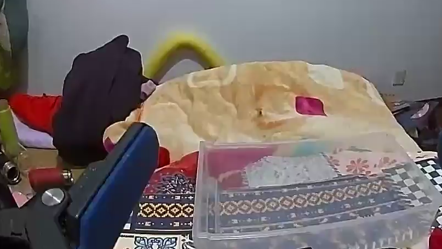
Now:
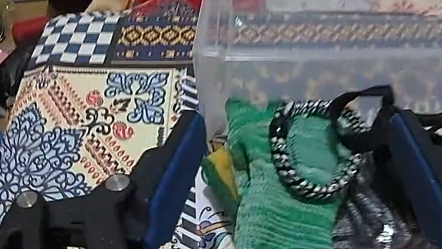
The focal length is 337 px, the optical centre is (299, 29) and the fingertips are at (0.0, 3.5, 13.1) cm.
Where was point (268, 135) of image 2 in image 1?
out of view
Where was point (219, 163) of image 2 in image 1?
out of view
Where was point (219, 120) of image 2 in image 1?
out of view
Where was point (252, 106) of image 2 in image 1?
out of view
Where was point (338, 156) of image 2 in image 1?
out of view
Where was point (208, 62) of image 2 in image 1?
[201, 240]
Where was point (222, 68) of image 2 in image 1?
[211, 243]
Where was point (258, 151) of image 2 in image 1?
out of view
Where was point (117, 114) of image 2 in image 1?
out of view
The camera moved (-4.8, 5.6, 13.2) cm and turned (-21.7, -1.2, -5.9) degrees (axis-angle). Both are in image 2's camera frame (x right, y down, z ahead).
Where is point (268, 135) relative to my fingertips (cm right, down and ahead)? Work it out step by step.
Match in image 1: out of view, so can't triangulate
Depth by eye ≈ 14.4 cm
Right of the camera ≈ -1.4 cm
Down from the camera ≈ 4.7 cm
From the fingertips = (right, down, depth) - fingertips = (-1.4, 4.7, 14.4) - (0.0, 3.5, 13.1) = (-1.4, 1.2, 1.3) cm
Between the fingers? maybe
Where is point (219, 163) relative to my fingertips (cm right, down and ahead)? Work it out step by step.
Match in image 1: out of view, so can't triangulate
Depth by eye ≈ 15.2 cm
Right of the camera ≈ -3.9 cm
Down from the camera ≈ 6.5 cm
From the fingertips = (right, down, depth) - fingertips = (-3.9, 6.5, 15.2) - (0.0, 3.5, 13.1) = (-3.9, 3.0, 2.1) cm
Between the fingers? no
